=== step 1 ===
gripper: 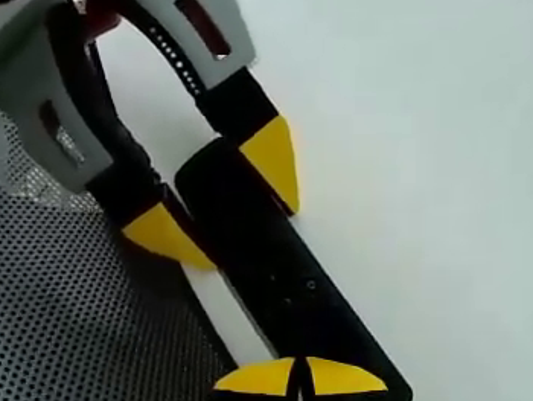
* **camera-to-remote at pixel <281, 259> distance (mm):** 148
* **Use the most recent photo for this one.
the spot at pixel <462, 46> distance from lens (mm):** 169
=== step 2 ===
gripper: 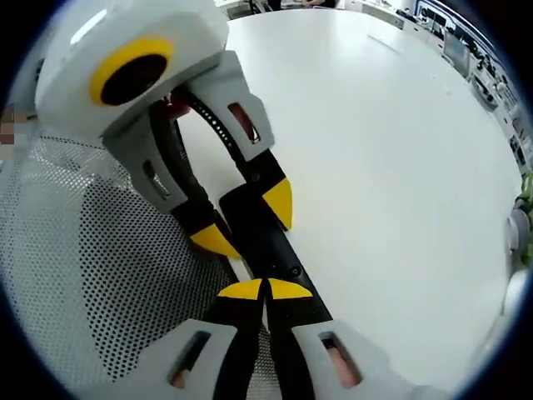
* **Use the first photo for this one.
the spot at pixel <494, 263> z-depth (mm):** 130
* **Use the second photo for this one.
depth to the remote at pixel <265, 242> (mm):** 149
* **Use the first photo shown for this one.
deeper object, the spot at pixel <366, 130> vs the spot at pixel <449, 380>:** spot at pixel <366, 130>
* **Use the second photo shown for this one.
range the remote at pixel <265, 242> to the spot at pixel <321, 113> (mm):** 160
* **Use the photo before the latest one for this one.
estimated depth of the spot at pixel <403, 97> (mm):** 166
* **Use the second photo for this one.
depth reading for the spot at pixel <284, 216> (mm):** 143
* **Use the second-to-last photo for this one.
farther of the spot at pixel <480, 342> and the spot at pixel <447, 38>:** spot at pixel <447, 38>
